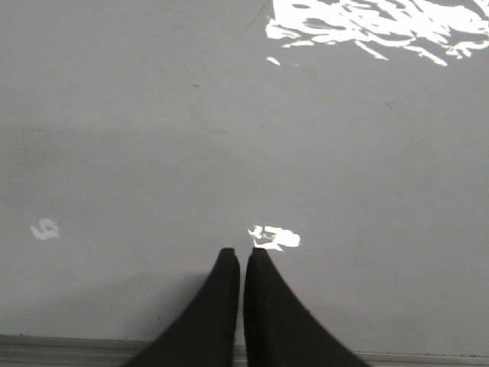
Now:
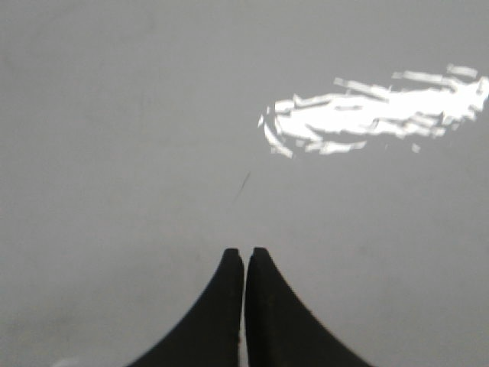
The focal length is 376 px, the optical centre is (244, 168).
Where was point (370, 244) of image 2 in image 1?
[405, 94]
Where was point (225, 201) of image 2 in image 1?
[240, 17]
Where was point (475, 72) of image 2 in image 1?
out of view
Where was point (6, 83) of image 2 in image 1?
out of view
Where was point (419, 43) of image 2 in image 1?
out of view
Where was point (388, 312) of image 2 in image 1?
[408, 170]
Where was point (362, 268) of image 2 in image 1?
[390, 120]
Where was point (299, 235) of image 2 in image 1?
[324, 73]
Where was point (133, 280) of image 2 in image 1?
[117, 95]
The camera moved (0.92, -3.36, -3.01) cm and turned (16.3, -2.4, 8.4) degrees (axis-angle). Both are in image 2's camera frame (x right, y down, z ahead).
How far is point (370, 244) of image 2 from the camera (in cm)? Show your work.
Match in image 1: (405, 94)
Lens distortion: small
Without the rotation = (405, 94) rotated by (-16.3, 2.4, -8.4) degrees = (415, 178)
Parallax in y = 178 - 244 = -66 px
Pixels from centre = 178 - 168 = 10 px
Depth = (focal length × move down - pixels from centre × move ahead) / parallax = (376 × (-3.36) - 10 × (-3.01)) / (-66) = (-1263.36 - (-30.1)) / (-66) = -1233.26 / (-66) = 18.7 cm
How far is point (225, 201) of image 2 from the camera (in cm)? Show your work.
Match in image 1: (240, 17)
Lens distortion: small
Without the rotation = (240, 17) rotated by (-16.3, 2.4, -8.4) degrees = (243, 132)
Parallax in y = 132 - 201 = -69 px
Pixels from centre = 132 - 168 = -36 px
Depth = (focal length × move down - pixels from centre × move ahead) / parallax = (376 × (-3.36) - (-36) × (-3.01)) / (-69) = (-1263.36 - 108.36) / (-69) = -1371.72 / (-69) = 19.9 cm
